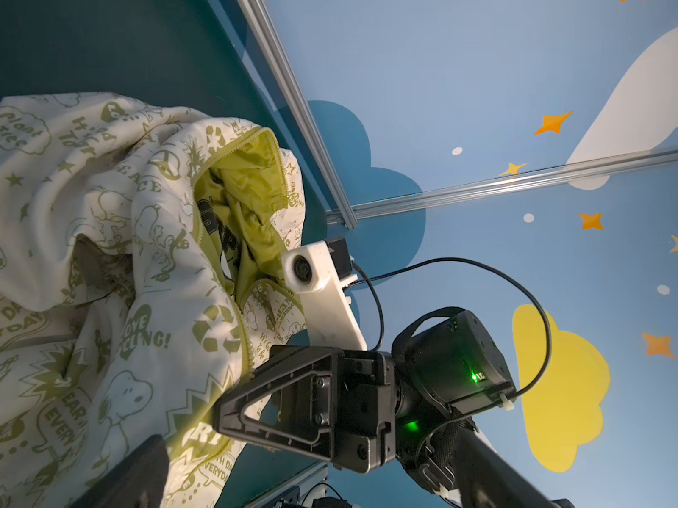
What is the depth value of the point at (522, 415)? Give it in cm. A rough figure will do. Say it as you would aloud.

Sixty-eight centimetres

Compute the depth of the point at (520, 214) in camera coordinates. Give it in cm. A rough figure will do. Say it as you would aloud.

Eighty-three centimetres

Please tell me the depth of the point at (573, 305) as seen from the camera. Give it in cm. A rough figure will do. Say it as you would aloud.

Seventy-three centimetres

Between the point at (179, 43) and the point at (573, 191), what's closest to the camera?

The point at (179, 43)

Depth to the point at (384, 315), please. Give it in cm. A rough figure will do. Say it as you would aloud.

Eighty-three centimetres

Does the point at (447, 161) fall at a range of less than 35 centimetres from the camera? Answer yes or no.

No

